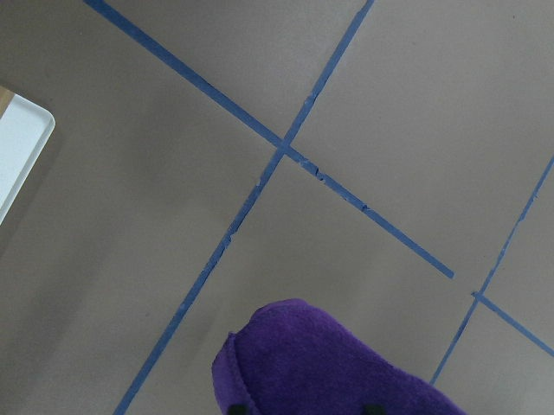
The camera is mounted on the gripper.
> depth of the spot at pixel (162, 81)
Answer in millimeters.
about 344 millimeters
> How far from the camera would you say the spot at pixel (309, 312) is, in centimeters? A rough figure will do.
about 27 centimeters
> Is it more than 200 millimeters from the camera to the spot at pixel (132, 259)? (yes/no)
yes
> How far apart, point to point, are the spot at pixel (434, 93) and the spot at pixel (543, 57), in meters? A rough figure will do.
about 0.21 meters
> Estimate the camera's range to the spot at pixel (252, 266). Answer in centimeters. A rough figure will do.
about 41 centimeters
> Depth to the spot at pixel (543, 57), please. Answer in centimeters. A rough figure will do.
about 56 centimeters
